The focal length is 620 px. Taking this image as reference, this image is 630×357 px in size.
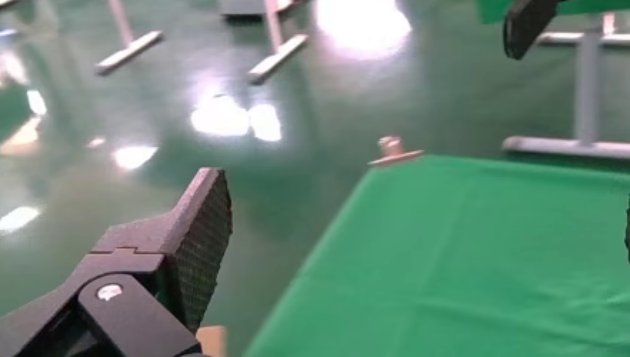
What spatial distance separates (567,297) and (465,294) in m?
0.115

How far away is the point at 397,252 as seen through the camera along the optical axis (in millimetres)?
790

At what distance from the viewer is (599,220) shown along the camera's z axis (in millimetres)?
765

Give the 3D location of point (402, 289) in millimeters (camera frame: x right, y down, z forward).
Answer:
(105, 131, 735)

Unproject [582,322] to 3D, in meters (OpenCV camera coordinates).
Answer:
(0.287, 0.155, 0.642)

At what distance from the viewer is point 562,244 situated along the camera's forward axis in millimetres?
741

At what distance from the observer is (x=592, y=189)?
818 mm

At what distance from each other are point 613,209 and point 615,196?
3.0 cm

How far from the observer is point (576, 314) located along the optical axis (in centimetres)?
65.1

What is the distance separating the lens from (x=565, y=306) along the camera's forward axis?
66.4 cm

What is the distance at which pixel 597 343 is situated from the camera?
61.6 cm

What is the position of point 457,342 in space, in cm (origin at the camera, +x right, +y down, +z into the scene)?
(15.3, 17.5, 65.6)

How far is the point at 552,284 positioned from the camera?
69.4 centimetres

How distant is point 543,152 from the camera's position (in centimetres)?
241.8

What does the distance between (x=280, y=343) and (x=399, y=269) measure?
0.561 ft

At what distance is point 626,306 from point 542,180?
0.253m

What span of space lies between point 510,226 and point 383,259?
0.172 metres
